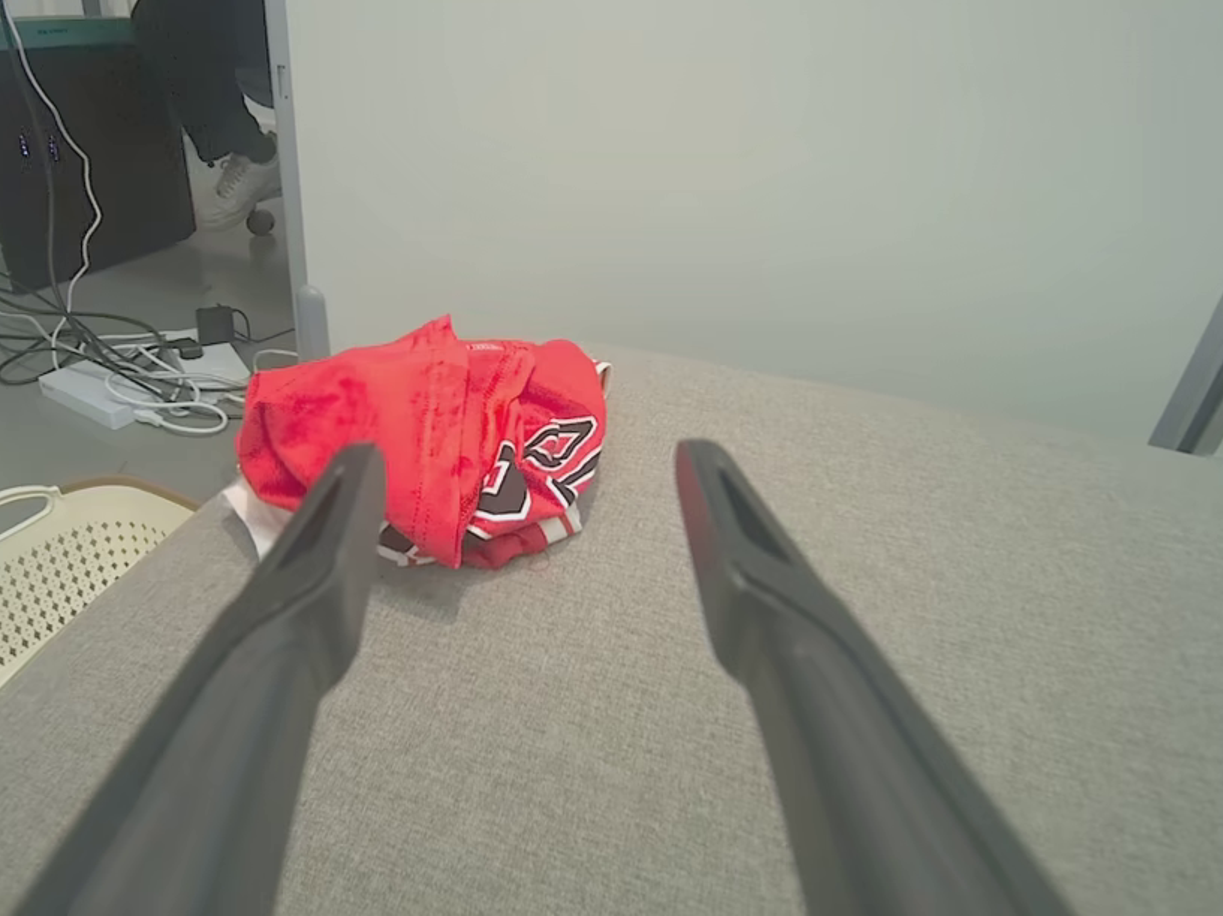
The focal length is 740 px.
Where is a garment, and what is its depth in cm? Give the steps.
Pixel: (445, 437)
Endpoints: (245, 405), (597, 475)
Span in pixels = sqrt((597 - 245)^2 + (475 - 405)^2) = 359 px
Physical span: about 15.3 cm
Distance = focal length * physical span / span in pixels = 740 * 15.3 / 359 = 31.5 cm
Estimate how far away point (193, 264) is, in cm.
177.8
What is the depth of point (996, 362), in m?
0.742
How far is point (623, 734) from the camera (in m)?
0.249
